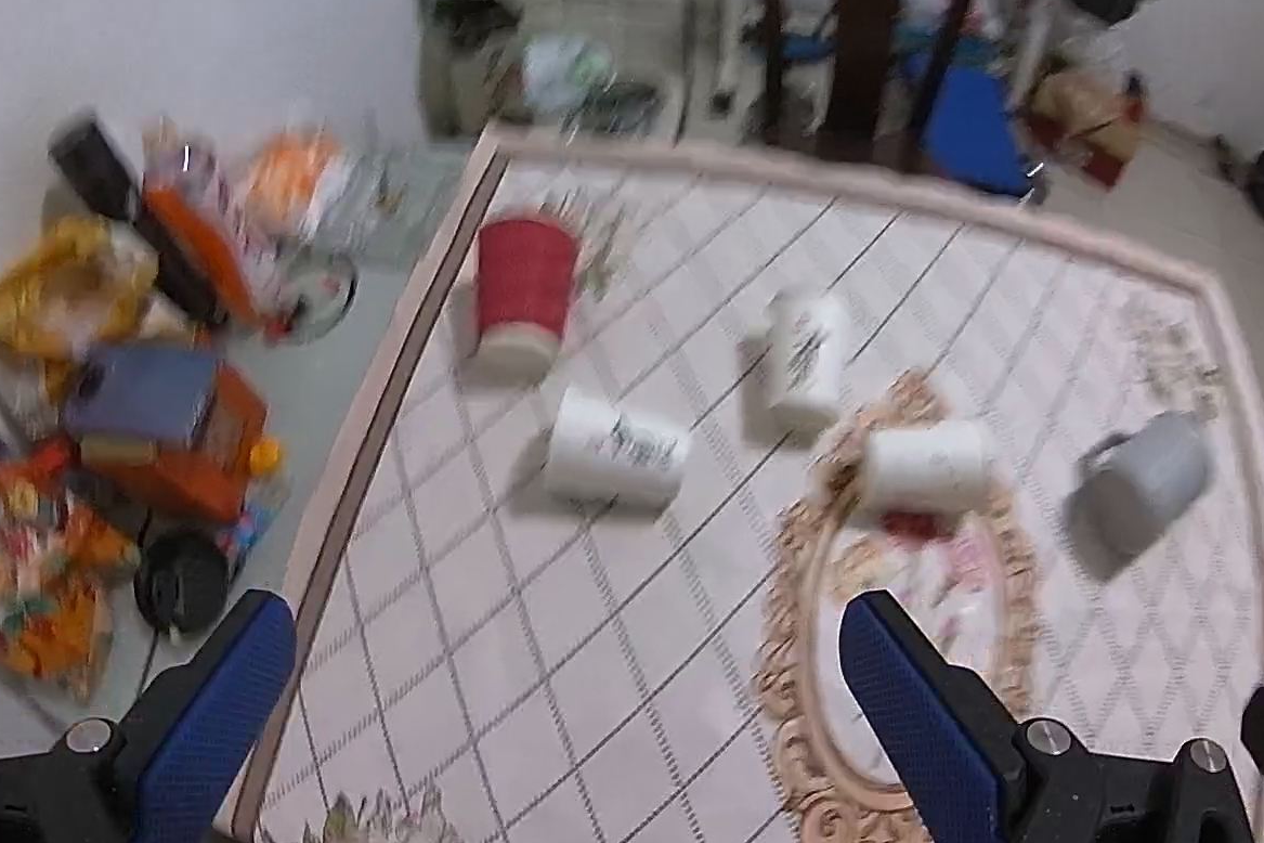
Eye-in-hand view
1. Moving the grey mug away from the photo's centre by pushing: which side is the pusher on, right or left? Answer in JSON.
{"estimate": "left"}
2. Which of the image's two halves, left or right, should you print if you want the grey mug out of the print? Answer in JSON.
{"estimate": "left"}
